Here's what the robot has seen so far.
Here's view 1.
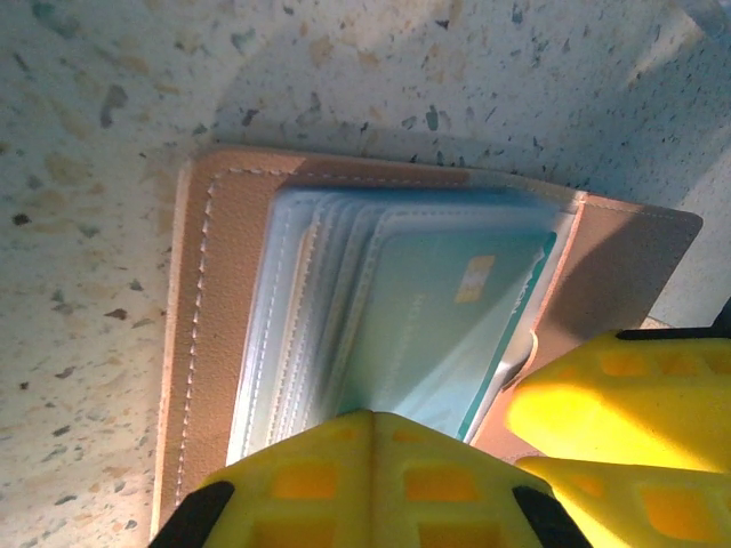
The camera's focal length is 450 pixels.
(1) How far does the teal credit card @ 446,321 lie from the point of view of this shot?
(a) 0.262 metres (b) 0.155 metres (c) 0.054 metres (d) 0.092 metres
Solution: d
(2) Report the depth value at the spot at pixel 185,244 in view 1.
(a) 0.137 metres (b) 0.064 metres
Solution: b
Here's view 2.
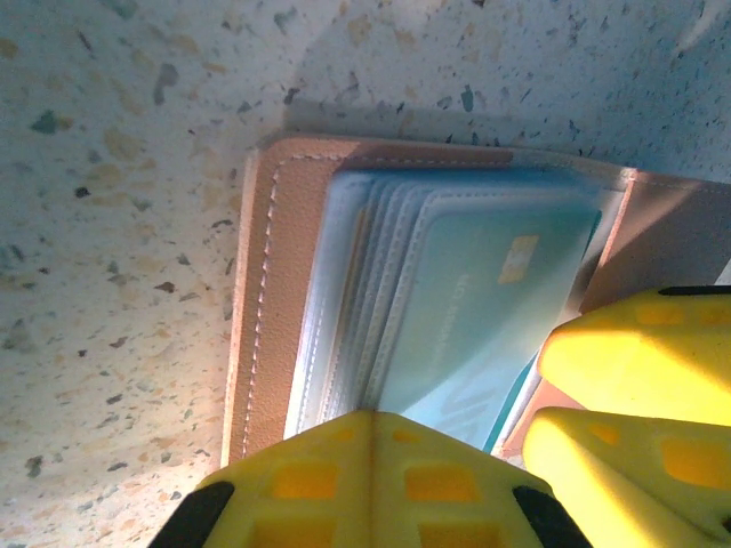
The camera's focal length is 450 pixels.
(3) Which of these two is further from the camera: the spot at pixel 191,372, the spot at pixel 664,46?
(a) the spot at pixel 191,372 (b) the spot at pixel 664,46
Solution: b
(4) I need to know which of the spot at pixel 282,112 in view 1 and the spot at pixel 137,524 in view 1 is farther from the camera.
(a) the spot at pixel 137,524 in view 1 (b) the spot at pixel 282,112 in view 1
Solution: a
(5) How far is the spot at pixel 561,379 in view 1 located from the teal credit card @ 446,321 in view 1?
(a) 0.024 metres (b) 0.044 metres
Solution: b
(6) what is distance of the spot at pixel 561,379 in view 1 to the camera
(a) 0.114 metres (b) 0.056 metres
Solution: a
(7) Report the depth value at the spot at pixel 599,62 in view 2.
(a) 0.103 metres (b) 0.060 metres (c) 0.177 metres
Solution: a
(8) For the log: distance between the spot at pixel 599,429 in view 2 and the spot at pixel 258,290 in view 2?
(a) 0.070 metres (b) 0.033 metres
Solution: a
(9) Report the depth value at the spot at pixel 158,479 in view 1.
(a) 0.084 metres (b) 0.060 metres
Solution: a
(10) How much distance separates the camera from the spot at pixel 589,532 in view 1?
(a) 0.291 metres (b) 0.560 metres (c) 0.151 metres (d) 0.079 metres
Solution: d
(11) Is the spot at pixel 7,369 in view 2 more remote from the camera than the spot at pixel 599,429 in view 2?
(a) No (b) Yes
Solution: a
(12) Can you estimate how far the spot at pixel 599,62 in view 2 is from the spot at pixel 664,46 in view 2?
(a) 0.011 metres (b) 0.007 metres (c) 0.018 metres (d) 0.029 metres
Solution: d
